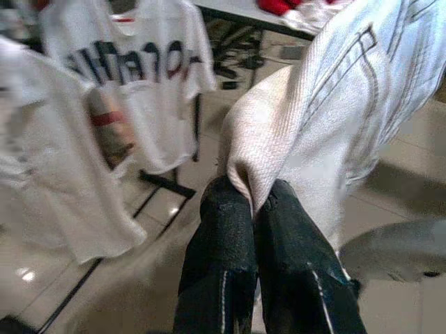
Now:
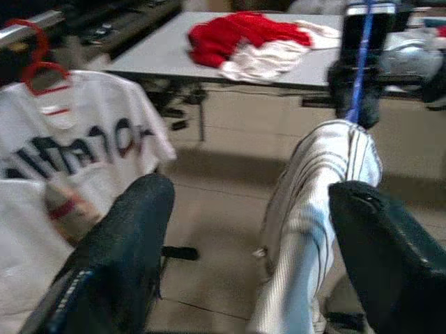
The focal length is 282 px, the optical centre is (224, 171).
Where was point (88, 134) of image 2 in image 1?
[144, 49]
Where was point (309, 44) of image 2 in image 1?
hidden
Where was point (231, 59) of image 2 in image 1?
[297, 8]
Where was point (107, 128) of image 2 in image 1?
[161, 47]
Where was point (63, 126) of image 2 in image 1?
[126, 33]
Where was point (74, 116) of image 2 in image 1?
[136, 27]
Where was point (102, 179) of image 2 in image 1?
[146, 97]
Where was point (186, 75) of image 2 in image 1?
[247, 16]
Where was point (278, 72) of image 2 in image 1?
hidden
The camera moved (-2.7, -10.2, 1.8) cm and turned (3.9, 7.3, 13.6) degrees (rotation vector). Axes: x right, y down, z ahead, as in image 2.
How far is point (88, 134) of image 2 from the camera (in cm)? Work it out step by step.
Same point in image 1: (144, 49)
Lens distortion: small
Without the rotation = (144, 49) rotated by (-3.9, -7.3, -13.6) degrees = (81, 92)
Shift in y = 92 - 134 = -42 px
Pixels from centre = 92 - 171 = -79 px
Depth = (focal length * move down - pixels from centre * move ahead) / shift = (282 * (-10.2) - (-79) * 1.8) / (-42) = (-2876.4 - (-142.2)) / (-42) = -2734.2 / (-42) = 65.1 cm
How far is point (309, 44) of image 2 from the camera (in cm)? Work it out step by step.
Same point in image 1: hidden, so can't triangulate
Depth by eye: about 87.7 cm
